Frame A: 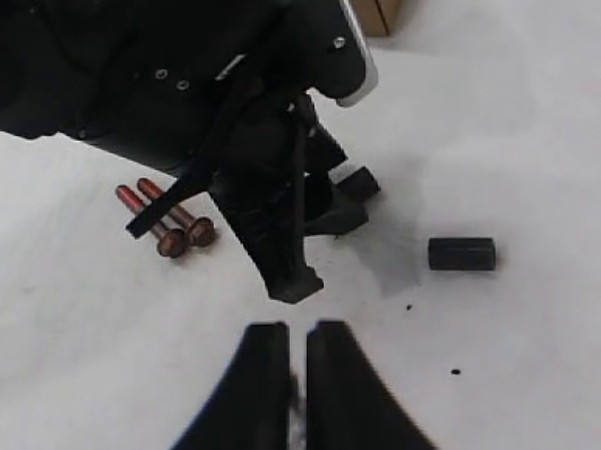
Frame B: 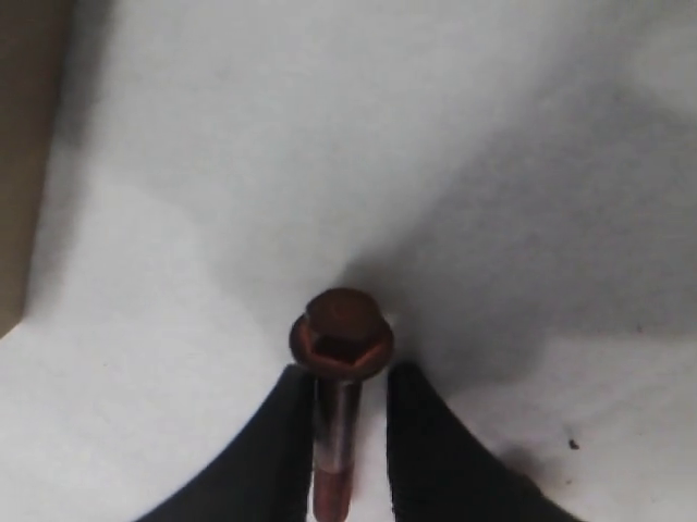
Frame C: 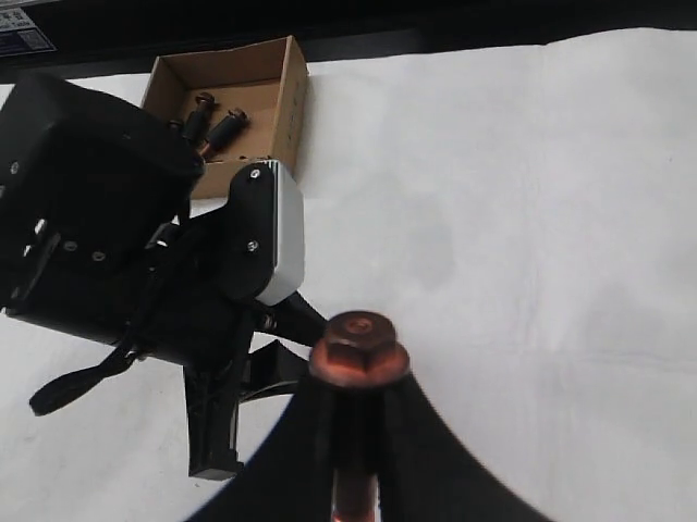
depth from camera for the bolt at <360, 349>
Approximately 3.9 inches.
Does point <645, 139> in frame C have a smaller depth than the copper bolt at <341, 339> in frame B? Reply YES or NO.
NO.
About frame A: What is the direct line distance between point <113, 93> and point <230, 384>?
Approximately 8.0 inches.
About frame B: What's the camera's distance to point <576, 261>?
Approximately 3.6 inches.
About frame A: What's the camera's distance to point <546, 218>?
Approximately 16.7 inches.
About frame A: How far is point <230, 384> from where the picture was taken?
Approximately 3.7 inches.
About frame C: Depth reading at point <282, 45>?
Approximately 20.7 inches.
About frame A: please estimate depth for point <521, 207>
Approximately 17.0 inches.
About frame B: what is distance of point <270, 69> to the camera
Approximately 3.6 inches.
